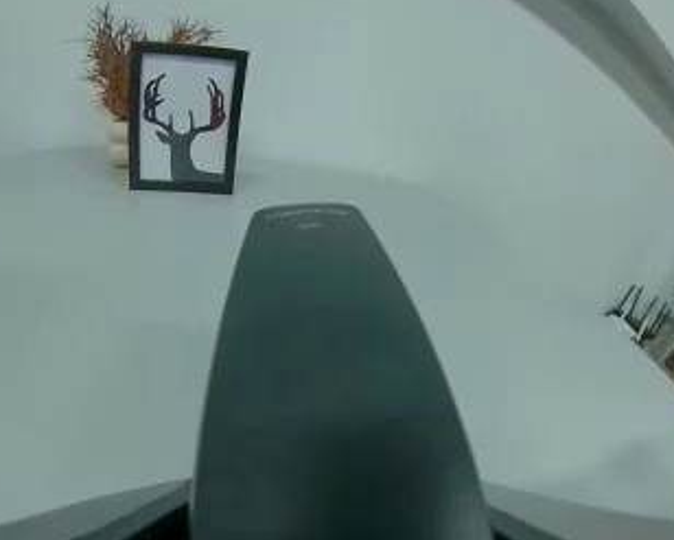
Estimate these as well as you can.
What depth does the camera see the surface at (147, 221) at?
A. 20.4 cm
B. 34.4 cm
B. 34.4 cm
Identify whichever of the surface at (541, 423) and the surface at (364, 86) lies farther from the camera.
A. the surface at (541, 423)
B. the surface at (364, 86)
B. the surface at (364, 86)
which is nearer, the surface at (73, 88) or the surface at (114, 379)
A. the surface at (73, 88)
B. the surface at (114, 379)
B. the surface at (114, 379)
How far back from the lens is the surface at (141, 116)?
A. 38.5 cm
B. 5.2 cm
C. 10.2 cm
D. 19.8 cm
A. 38.5 cm
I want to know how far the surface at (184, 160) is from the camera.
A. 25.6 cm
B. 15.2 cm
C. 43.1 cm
C. 43.1 cm
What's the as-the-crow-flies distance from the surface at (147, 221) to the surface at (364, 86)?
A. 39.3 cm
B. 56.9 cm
B. 56.9 cm
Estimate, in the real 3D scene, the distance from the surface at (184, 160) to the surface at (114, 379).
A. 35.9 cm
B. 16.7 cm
A. 35.9 cm
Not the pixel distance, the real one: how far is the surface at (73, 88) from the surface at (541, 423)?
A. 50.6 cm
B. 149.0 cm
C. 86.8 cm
C. 86.8 cm
